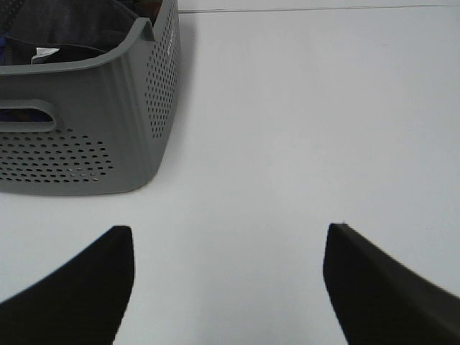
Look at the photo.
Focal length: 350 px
What is the remaining forward travel for the fingers to reach the grey perforated basket at (93, 136) in m? Number only. 0.226
left or right of the gripper, the grey perforated basket at (93, 136)? left
